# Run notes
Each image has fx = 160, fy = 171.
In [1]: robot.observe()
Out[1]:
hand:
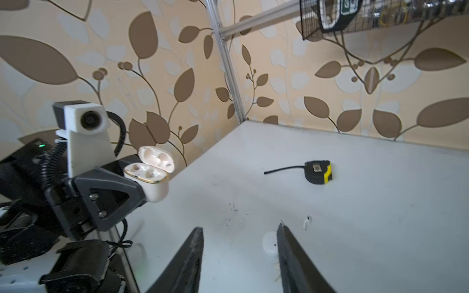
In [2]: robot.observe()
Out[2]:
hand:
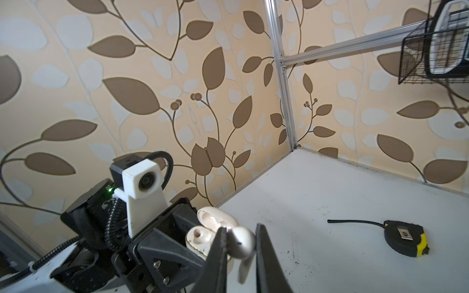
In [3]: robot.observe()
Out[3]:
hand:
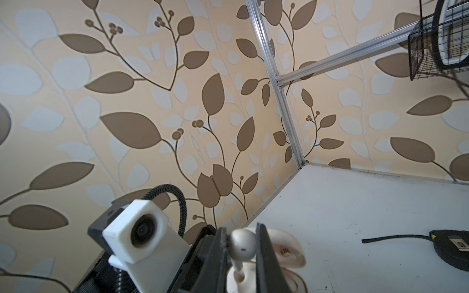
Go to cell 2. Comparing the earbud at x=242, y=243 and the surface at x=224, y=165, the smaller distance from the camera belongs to the earbud at x=242, y=243.
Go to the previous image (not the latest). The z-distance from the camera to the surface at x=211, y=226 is 178mm.
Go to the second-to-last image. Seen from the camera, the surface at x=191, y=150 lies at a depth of 648mm.
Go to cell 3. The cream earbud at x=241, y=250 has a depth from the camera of 74mm.
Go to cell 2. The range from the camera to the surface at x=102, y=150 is 497mm.
